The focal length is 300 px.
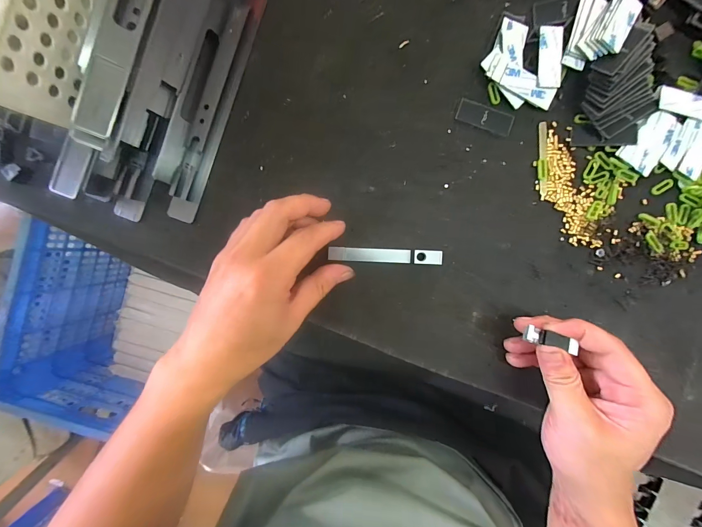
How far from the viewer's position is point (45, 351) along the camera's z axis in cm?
58.5

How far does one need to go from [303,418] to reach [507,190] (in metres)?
0.35

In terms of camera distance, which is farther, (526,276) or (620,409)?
(526,276)

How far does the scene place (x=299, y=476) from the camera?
317mm

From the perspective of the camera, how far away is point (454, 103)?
26.9 centimetres

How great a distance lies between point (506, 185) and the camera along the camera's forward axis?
274mm

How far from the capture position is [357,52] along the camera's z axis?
0.885 ft

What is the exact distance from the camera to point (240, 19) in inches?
10.08

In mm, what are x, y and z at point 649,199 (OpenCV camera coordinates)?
(270, -57, 271)

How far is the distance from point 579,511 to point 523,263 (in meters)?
0.20

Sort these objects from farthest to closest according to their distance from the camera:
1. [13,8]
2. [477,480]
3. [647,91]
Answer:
[477,480] > [647,91] > [13,8]

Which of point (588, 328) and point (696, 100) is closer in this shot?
point (588, 328)

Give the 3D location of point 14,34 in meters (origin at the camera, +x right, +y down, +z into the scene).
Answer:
(-0.220, -0.150, 0.196)

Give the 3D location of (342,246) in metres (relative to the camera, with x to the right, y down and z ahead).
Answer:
(-0.008, -0.015, 0.270)

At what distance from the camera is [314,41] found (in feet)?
0.89

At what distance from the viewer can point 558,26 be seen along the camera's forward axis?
0.842 ft

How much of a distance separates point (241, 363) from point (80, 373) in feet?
2.34

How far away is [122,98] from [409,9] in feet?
0.81

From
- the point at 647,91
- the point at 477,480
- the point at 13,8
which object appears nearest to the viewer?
the point at 13,8

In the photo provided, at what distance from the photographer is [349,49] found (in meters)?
0.27

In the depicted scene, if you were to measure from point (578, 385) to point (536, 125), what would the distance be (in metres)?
0.22

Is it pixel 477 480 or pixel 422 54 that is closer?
pixel 422 54

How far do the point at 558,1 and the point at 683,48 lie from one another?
0.12 metres
